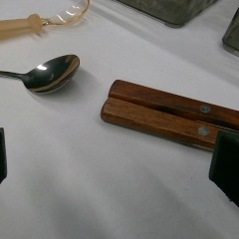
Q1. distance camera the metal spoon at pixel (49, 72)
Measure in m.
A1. 0.150 m

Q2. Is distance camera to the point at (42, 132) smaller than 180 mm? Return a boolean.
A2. true

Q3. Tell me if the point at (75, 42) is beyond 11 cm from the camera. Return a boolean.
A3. true

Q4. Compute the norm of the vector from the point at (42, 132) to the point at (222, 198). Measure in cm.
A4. 10.9 cm

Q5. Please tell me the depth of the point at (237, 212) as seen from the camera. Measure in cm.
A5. 11.7 cm

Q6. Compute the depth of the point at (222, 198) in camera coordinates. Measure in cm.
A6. 12.1 cm

